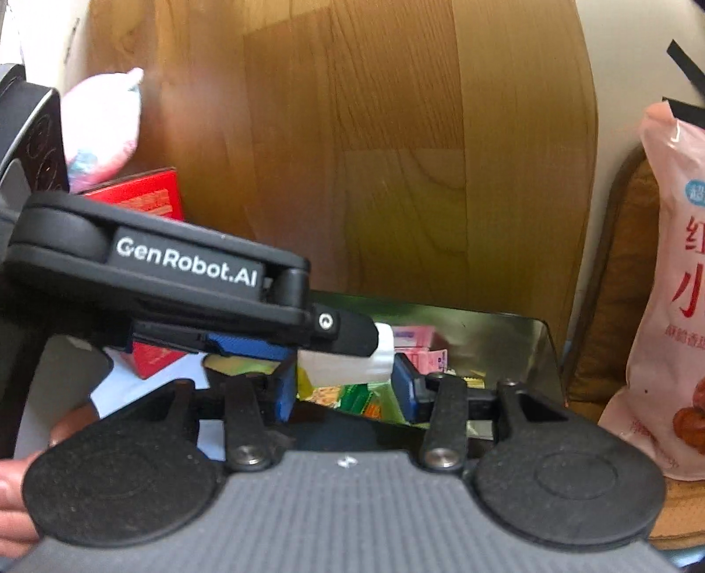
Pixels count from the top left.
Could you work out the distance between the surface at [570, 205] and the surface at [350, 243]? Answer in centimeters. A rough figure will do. About 17 centimeters
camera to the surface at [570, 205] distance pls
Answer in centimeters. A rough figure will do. About 18 centimeters
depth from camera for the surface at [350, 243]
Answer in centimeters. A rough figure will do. About 27 centimeters
